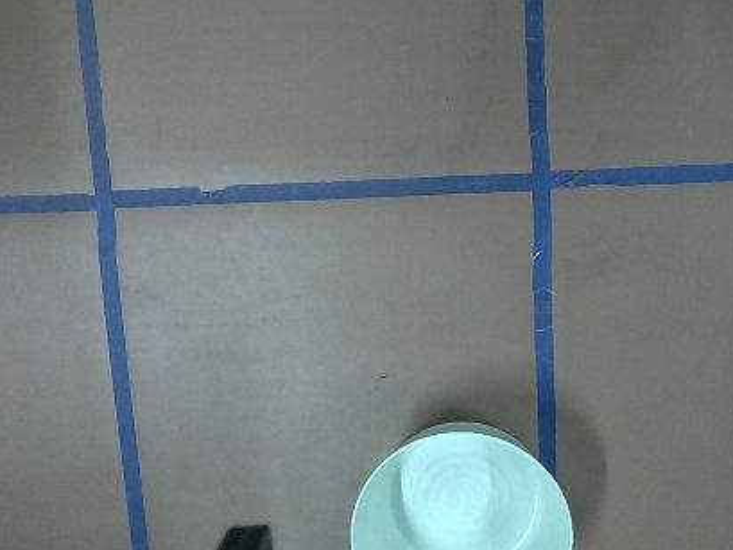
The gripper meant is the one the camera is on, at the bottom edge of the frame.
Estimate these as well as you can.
[request] After going 20 centimetres forward, am I still short of the cup at (463, 522)?
[reply] yep
[request] Would the gripper have to move left or right to meet the cup at (463, 522)?
[reply] left
